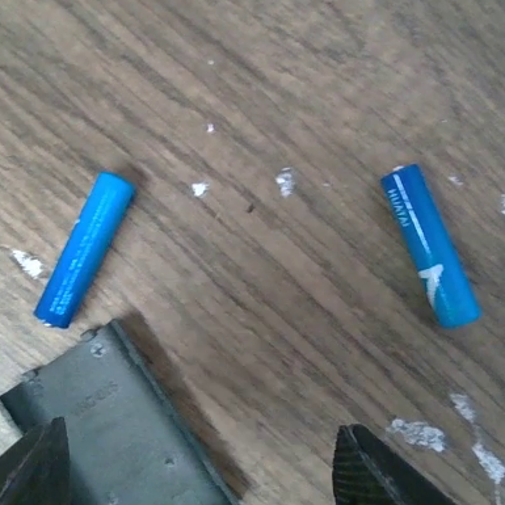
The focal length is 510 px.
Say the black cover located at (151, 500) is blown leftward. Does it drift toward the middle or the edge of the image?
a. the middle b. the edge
b. the edge
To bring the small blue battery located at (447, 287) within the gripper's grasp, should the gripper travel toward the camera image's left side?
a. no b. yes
a. no
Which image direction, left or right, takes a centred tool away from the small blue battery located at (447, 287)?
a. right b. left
b. left
